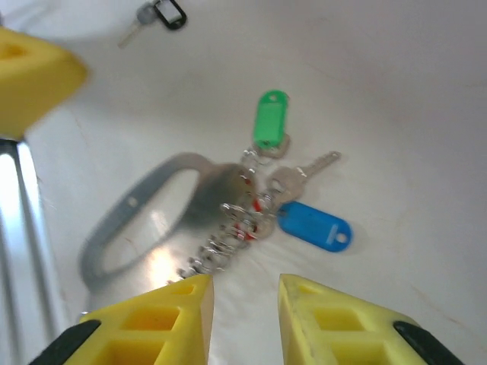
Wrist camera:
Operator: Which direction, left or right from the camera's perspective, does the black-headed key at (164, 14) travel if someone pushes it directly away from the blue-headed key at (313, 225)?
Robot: Left.
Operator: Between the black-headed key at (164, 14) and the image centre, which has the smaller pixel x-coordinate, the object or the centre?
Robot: The object.
